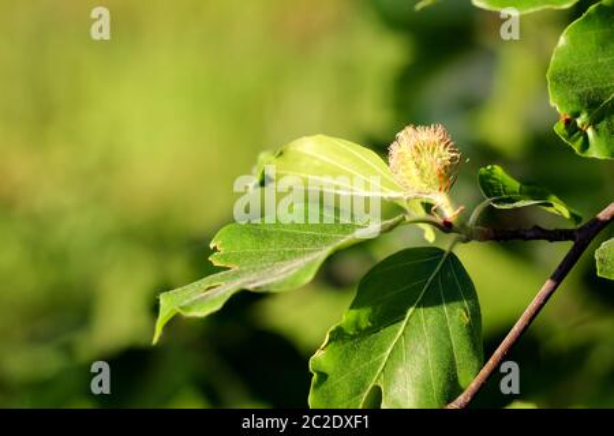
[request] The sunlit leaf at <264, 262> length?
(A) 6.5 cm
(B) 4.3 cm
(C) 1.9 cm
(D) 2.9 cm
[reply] A
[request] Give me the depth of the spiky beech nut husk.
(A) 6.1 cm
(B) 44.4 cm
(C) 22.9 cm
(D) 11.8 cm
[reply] B
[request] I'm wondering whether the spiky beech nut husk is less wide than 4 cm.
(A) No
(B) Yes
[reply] B
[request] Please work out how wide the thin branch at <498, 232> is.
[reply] 0.3 cm.
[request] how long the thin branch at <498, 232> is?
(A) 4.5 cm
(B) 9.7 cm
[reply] A
